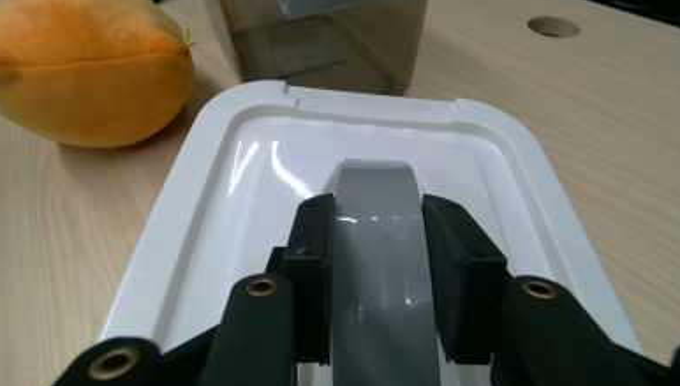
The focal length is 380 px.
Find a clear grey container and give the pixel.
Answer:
[337, 39]

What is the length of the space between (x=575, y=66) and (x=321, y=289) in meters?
0.357

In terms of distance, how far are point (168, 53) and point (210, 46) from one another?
6.53 inches

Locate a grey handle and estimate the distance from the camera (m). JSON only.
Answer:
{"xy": [376, 251], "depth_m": 0.089}

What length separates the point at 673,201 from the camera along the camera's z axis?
224 millimetres

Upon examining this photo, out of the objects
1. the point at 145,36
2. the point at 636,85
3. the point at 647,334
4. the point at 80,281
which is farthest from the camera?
the point at 636,85

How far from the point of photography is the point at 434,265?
0.286 feet

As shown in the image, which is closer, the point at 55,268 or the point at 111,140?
the point at 55,268

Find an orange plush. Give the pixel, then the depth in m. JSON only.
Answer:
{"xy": [73, 66], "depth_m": 0.208}

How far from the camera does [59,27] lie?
0.672 ft

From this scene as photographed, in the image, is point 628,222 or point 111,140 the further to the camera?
point 111,140

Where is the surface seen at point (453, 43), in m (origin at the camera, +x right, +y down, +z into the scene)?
(0.109, -0.144, 0.368)

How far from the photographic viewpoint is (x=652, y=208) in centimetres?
22.1

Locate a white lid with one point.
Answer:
(231, 189)

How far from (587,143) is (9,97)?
35.2 cm

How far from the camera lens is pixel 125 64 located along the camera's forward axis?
221 mm

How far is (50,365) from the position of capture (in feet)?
0.565

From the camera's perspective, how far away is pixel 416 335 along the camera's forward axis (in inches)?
3.10

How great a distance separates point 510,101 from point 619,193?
0.105 m

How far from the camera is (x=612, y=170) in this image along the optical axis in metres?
0.244

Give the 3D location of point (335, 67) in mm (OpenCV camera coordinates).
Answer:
(-3, -86, 263)
